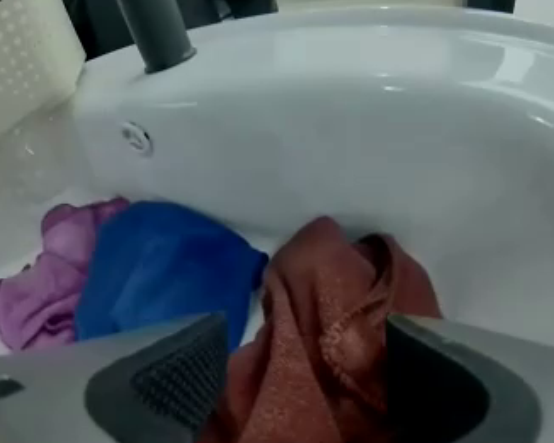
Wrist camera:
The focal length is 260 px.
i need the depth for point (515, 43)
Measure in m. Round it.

Close to 0.09m.

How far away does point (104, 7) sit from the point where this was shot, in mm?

Estimated at 306mm.

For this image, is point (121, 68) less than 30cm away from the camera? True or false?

True

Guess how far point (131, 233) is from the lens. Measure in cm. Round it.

It's roughly 18cm from the lens.

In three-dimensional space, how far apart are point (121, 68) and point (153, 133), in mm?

Approximately 108mm.

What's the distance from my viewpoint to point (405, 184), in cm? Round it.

The depth is 12cm.

